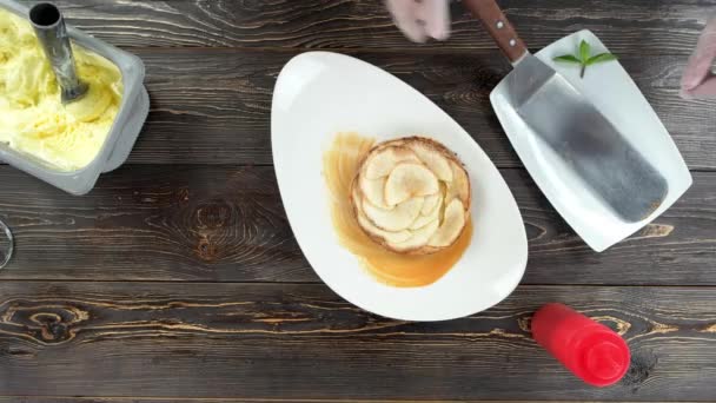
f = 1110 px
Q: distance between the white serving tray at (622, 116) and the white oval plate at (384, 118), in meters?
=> 0.243 meters.
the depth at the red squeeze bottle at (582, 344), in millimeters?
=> 1069 millimeters.
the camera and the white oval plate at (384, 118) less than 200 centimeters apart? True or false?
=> True.
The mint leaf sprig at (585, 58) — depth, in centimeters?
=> 111.7 centimeters.
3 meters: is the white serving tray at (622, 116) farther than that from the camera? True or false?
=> False.
